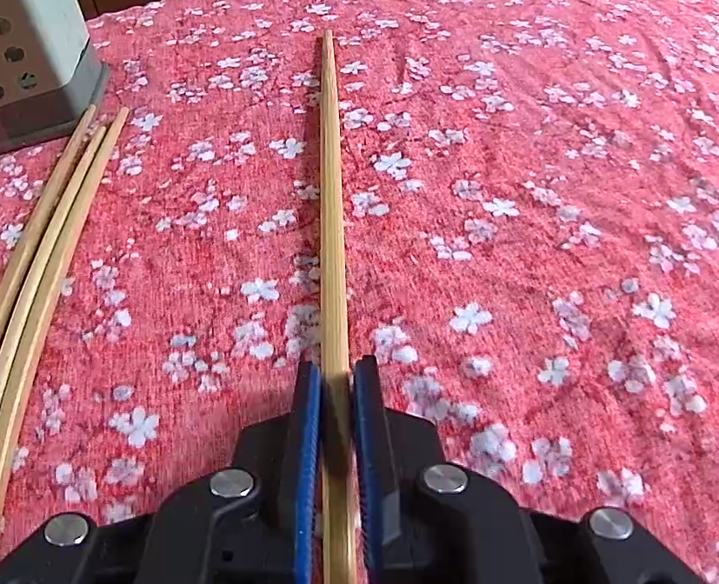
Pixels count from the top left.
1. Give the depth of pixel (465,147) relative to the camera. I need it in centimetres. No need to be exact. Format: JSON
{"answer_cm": 18}
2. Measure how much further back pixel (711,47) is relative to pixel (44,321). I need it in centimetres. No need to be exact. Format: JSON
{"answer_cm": 8}
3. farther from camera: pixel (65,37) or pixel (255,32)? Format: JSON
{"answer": "pixel (255,32)"}
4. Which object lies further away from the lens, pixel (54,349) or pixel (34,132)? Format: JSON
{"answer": "pixel (34,132)"}
